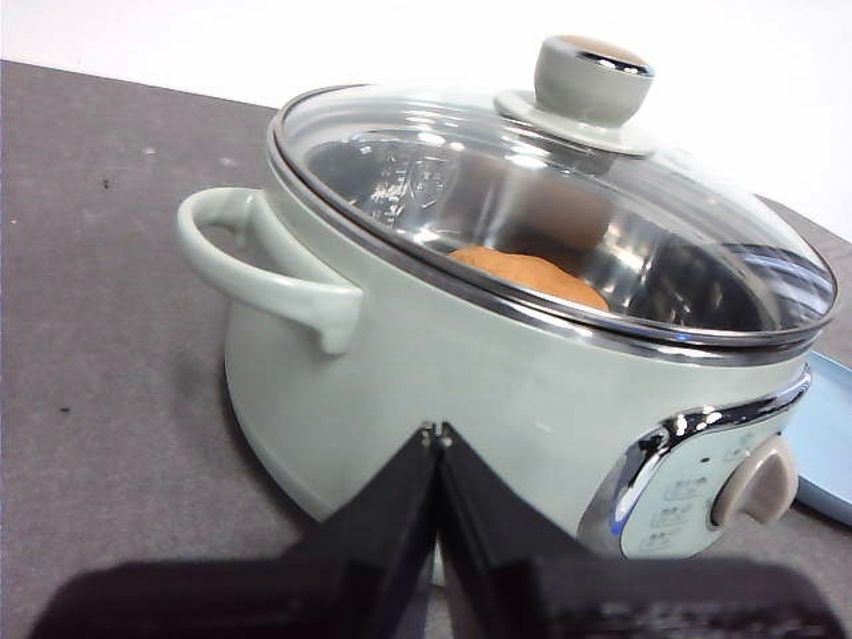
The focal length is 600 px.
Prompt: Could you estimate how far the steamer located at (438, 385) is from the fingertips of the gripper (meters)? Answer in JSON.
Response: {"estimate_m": 0.055}

